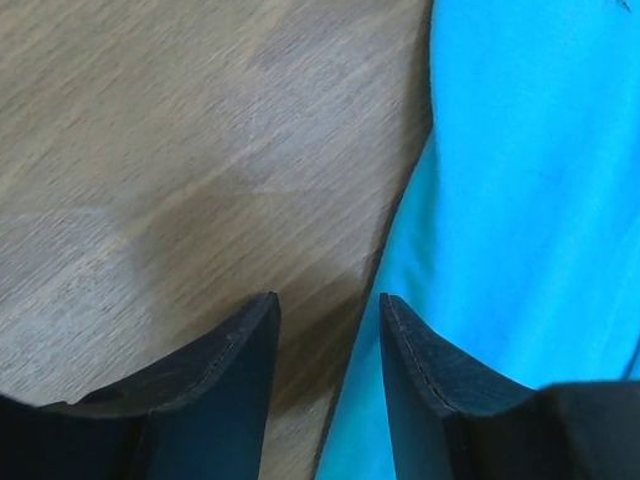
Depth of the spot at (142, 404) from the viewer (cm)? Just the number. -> 6.9
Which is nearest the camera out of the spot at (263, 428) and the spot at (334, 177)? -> spot at (263, 428)
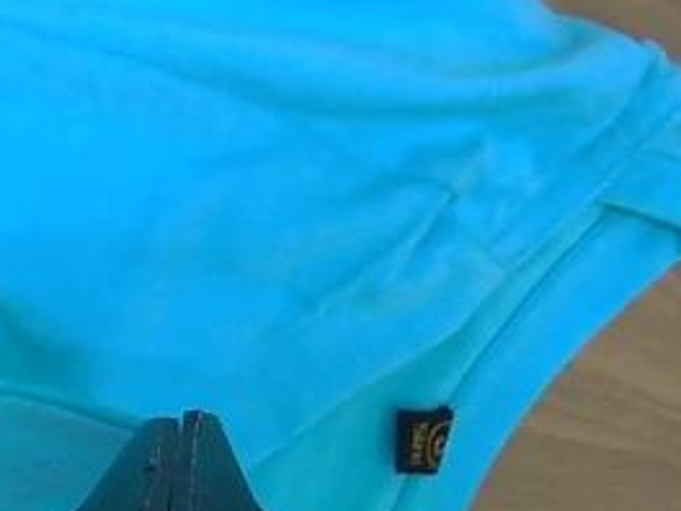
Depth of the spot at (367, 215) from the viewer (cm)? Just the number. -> 23.8
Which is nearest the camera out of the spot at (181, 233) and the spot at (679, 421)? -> spot at (181, 233)
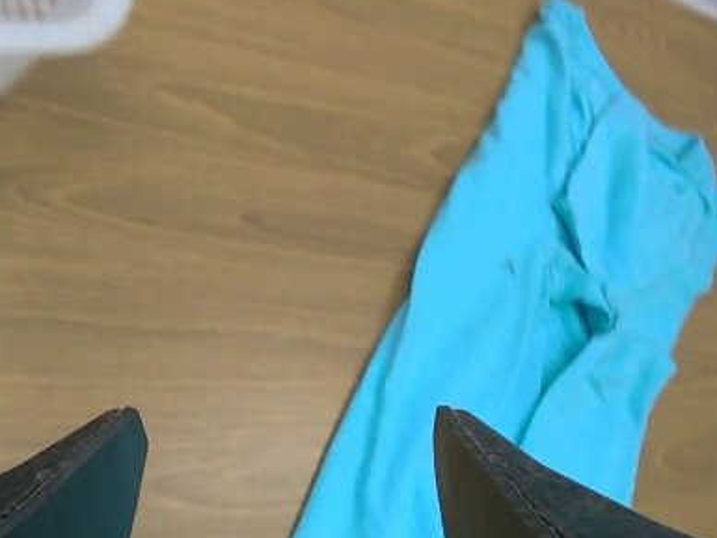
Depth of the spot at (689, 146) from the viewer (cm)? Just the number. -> 65.7
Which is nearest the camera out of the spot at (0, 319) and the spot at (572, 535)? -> spot at (572, 535)
